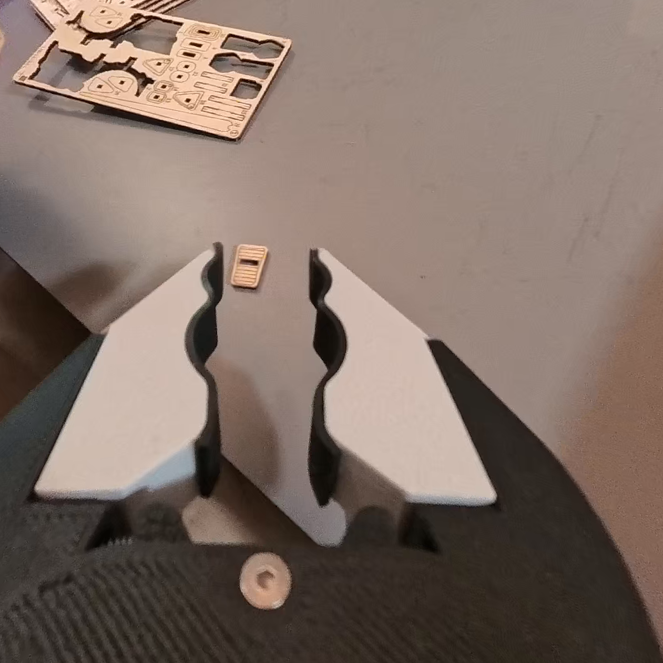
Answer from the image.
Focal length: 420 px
farther one between the grey table at pixel (473, 138) and the spot at (574, 417) = the grey table at pixel (473, 138)
farther one between the spot at (558, 609) and the spot at (69, 83) = the spot at (69, 83)
farther one between the spot at (55, 230) and the spot at (517, 456) = the spot at (55, 230)
